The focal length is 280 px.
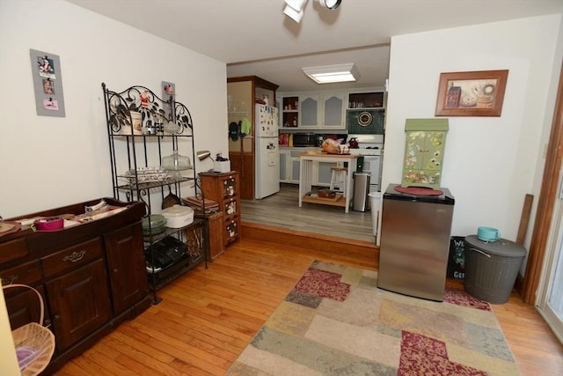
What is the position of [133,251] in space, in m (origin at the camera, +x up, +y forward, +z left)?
(-0.46, 2.02, 1.08)

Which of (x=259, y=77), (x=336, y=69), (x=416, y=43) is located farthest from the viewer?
(x=259, y=77)

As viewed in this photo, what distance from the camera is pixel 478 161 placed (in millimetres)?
2578

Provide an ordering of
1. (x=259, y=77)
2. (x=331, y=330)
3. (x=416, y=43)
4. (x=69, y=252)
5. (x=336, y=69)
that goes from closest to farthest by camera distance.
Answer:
(x=69, y=252), (x=331, y=330), (x=416, y=43), (x=336, y=69), (x=259, y=77)

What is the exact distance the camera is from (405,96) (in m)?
2.72

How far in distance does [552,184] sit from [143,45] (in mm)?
3608

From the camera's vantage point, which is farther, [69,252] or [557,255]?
[557,255]

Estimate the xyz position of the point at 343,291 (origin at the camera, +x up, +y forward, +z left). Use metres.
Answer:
(-0.93, 2.47, -0.55)

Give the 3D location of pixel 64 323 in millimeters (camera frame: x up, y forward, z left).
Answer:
(-787, 1604, 1260)

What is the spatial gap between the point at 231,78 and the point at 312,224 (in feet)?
9.55

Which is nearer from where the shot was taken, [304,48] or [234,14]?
[234,14]

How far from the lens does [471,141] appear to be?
257 cm

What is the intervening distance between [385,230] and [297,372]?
1.32 m

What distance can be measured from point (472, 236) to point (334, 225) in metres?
1.60

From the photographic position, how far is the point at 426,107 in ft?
8.73

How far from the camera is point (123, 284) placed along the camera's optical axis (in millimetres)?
1954

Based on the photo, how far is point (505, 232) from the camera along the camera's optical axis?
101 inches

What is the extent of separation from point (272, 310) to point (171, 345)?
759mm

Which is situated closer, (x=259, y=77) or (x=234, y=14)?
(x=234, y=14)

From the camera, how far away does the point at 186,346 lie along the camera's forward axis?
1.83 m

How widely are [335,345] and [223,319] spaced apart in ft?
2.78

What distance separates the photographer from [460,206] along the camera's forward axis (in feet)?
8.87

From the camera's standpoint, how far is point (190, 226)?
2727 millimetres
